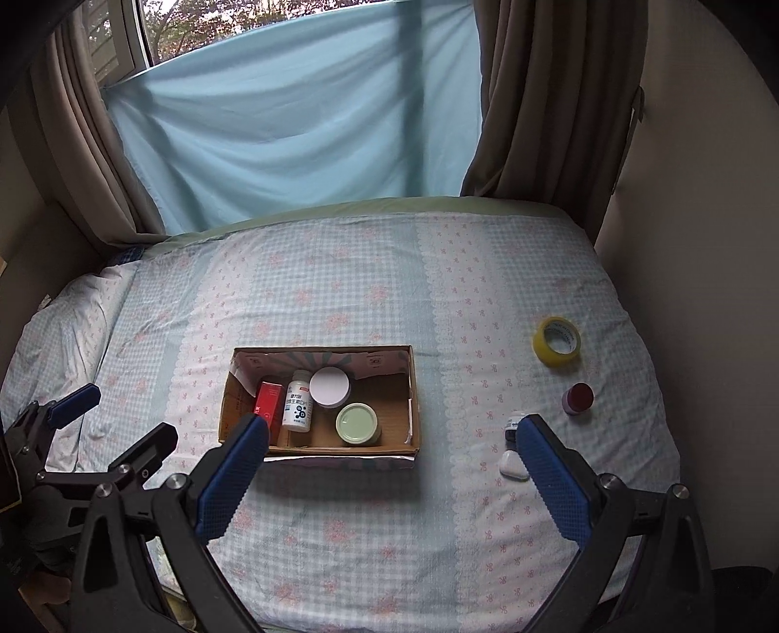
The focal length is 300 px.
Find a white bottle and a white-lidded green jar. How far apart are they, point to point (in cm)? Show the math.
White bottle: at (298, 407), depth ≈ 47.0 cm
White-lidded green jar: at (358, 427), depth ≈ 45.5 cm
Difference across the image ≈ 10.5 cm
Depth difference = 47.0 − 45.5 = 1.5 cm
Total distance = √(difference across the image² + depth difference²) = √(10.5² + 1.5²) = 10.6 cm
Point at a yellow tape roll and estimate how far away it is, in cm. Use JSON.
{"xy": [555, 330], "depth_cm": 55.1}
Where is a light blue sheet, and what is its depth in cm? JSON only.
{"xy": [358, 102], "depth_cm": 70.7}
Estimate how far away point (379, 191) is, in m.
1.00
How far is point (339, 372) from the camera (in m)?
0.49
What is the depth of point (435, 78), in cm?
64.1
